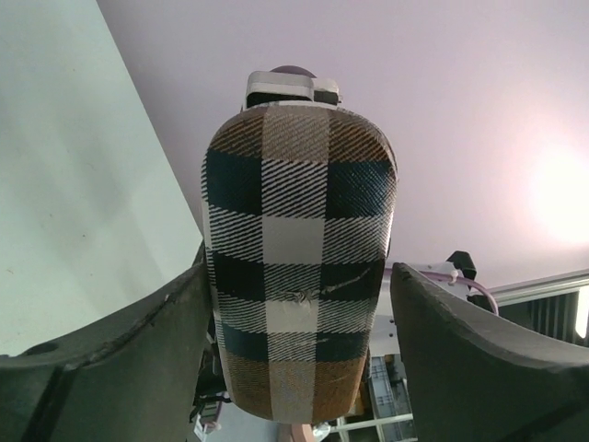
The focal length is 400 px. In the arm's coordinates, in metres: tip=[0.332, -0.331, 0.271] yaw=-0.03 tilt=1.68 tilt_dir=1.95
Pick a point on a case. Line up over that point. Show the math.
Case: pixel (299, 184)
Spot straight below the gripper: left of the picture
Gap right in the picture ≈ -0.039 m (measured in the arm's xy plane; from this camera angle, the point appears right of the landing spot)
Gap up in the picture ≈ -0.018 m
Picture right, in the arm's axes = (cos(yaw), sin(yaw)) = (cos(-0.03), sin(-0.03)) = (1.000, -0.030)
Picture up, in the arm's axes = (-sin(yaw), cos(yaw)) = (0.030, 1.000)
Move = gap right × picture right + gap up × picture up = -0.039 × (1.000, -0.030) + (-0.018) × (0.030, 1.000) = (-0.040, -0.017) m
Target = tip + move = (0.332, -0.331) + (-0.040, -0.017) = (0.292, -0.348) m
Length of the move = √((-0.040)² + (-0.017)²) = 0.043 m
Already lined up (within 0.02 m)? 0.043 ≥ 0.02, so no
